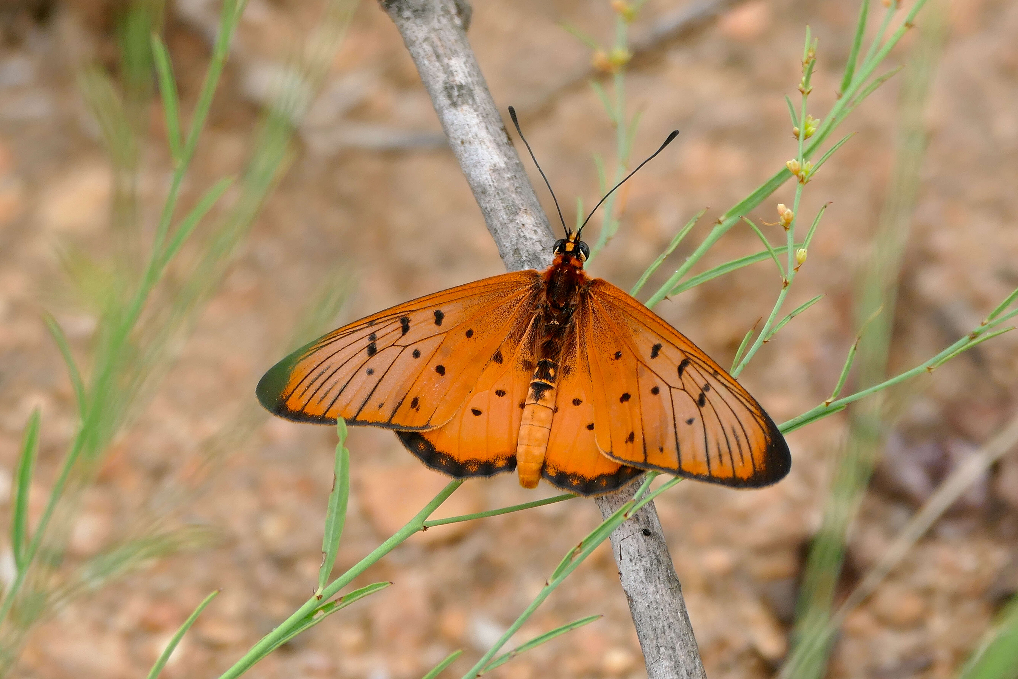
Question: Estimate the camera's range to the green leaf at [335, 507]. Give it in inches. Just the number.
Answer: 4

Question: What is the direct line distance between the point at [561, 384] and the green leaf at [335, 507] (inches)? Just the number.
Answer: 2

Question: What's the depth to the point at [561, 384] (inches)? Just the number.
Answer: 5

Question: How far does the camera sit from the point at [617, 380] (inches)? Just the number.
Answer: 5

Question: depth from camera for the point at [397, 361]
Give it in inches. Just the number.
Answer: 5

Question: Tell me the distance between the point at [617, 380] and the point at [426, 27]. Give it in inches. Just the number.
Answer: 2

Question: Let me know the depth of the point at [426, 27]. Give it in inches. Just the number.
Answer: 5

